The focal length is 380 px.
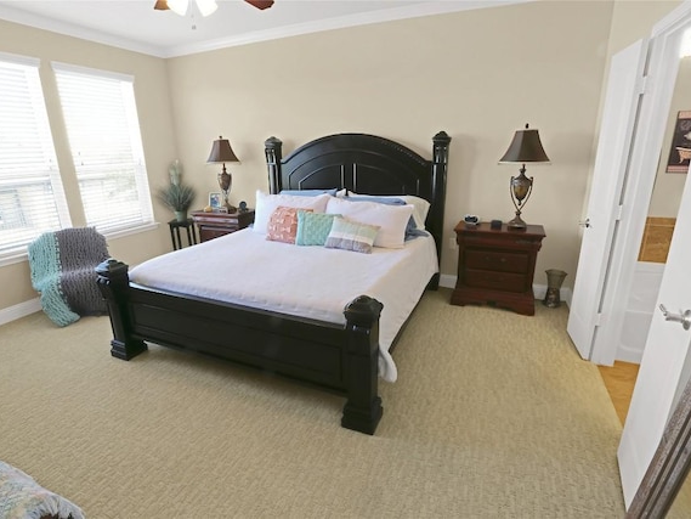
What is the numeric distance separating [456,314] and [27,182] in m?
4.08

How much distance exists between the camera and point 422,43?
3.48m

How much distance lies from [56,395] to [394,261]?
7.60 feet

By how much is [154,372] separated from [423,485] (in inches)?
73.5

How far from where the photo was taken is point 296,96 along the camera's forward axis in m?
4.08

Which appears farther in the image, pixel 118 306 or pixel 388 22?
pixel 388 22

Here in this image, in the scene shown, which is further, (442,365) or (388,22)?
(388,22)

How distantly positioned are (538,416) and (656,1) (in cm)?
242

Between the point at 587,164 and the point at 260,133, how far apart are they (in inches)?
130

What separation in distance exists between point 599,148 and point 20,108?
15.6 feet

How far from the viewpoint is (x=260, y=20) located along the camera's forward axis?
3.62m

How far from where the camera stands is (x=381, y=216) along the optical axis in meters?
3.14

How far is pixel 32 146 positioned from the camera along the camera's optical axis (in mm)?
3515

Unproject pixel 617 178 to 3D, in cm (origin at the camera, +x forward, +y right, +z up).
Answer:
(233, 165, 49)

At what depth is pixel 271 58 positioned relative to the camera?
13.4ft

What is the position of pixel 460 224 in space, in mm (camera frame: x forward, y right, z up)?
(3519, 1057, 324)

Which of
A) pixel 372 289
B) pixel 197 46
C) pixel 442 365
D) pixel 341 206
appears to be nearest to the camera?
pixel 372 289

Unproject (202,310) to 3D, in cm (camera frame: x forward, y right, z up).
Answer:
(233, -88, -31)

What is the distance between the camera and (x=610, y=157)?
2.47 m

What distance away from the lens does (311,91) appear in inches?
157

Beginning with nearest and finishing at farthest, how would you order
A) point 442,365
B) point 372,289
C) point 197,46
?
1. point 372,289
2. point 442,365
3. point 197,46

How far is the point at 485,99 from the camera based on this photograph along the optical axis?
3412 millimetres
